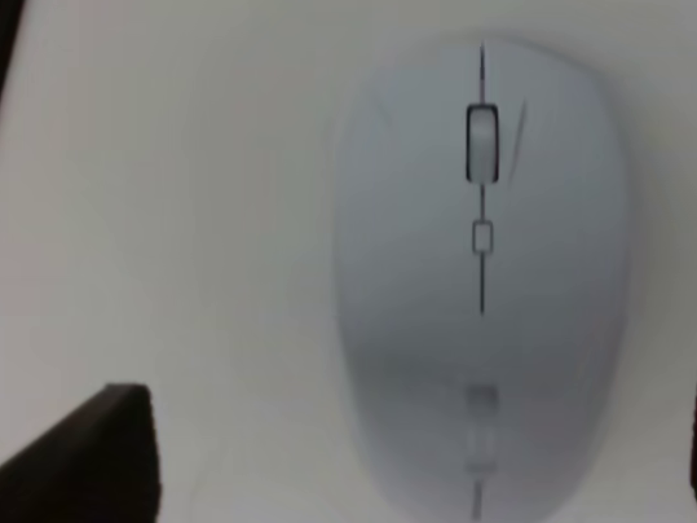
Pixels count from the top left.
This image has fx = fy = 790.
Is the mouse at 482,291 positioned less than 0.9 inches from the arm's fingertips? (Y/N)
N
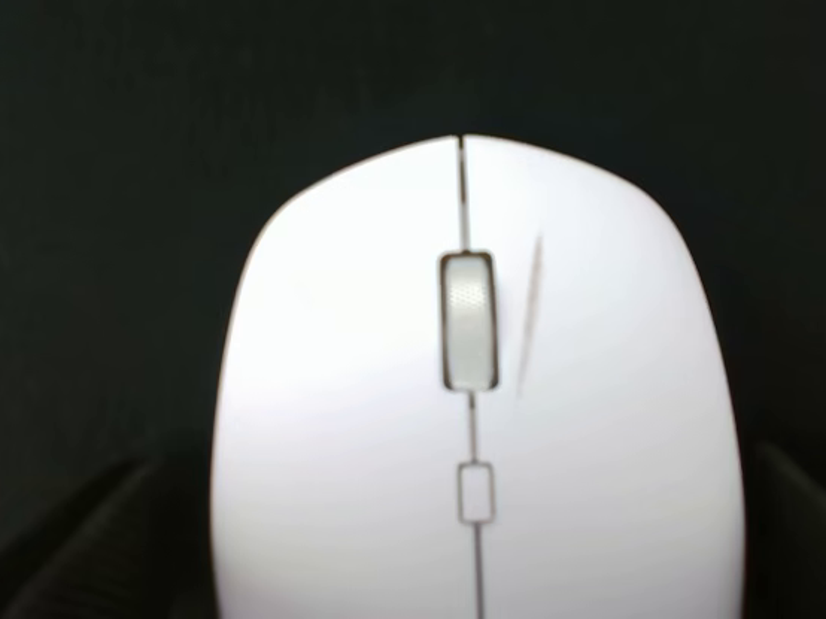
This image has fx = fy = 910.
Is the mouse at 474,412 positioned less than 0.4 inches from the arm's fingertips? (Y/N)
N
